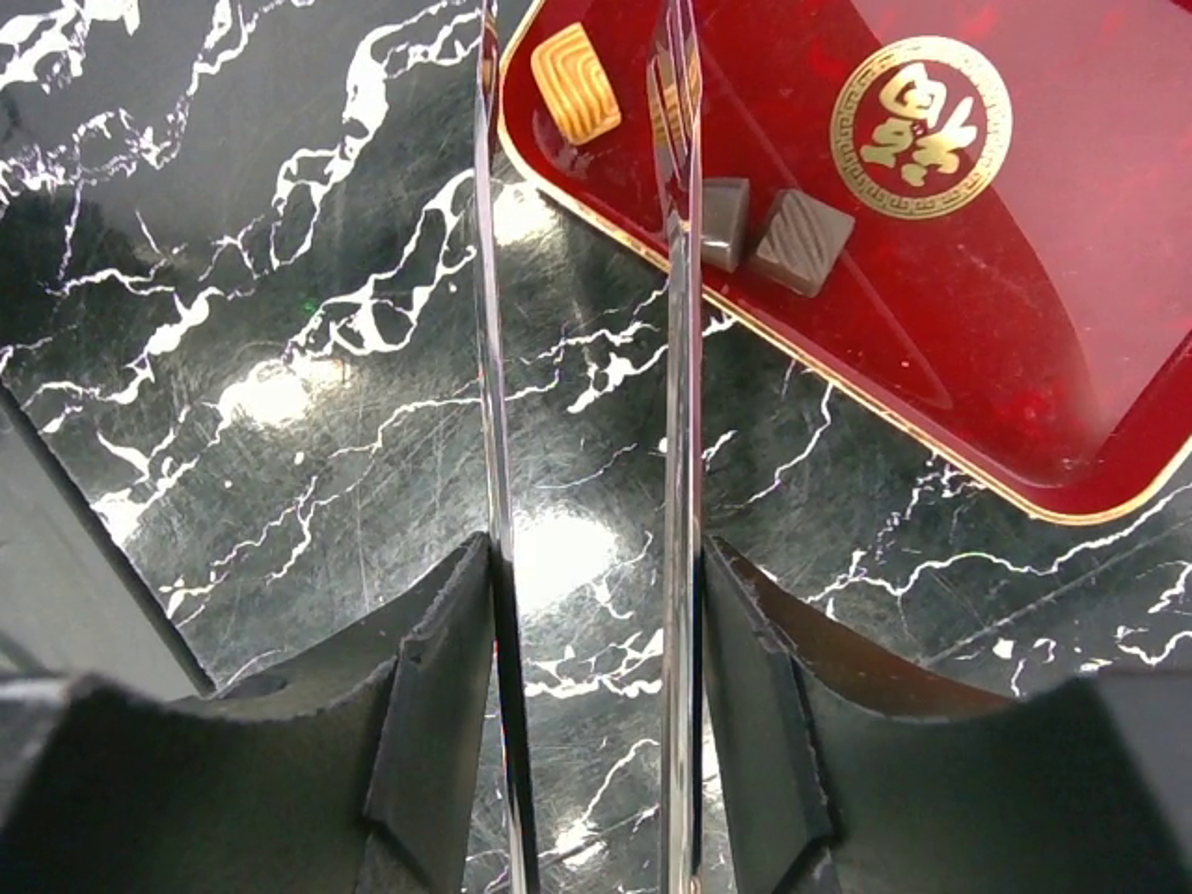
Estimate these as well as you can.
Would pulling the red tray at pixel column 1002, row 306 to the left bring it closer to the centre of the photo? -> yes
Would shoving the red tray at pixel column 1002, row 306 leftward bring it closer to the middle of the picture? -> yes
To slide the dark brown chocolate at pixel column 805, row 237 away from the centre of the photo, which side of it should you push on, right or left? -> left
